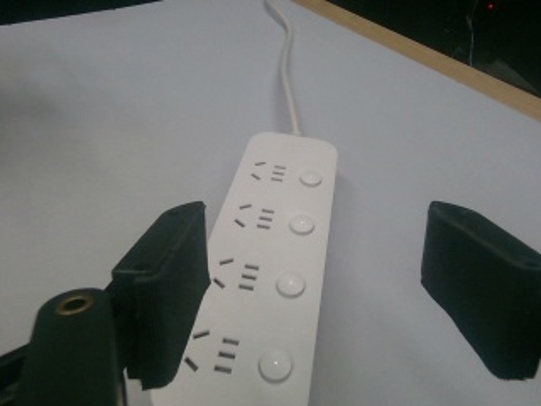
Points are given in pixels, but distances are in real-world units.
The point at [430, 92] is how far from the point at [472, 322]?
Approximately 380mm.
Find the depth of the point at [191, 188].
Approximately 279mm.
What is the true 3D distance from the point at [371, 65] to the point at [435, 190]?
Approximately 215mm.
Checking: how far is the point at [350, 273] from my camera right now?
Approximately 235mm.
Camera distance of the point at [435, 190]?
Approximately 294mm.
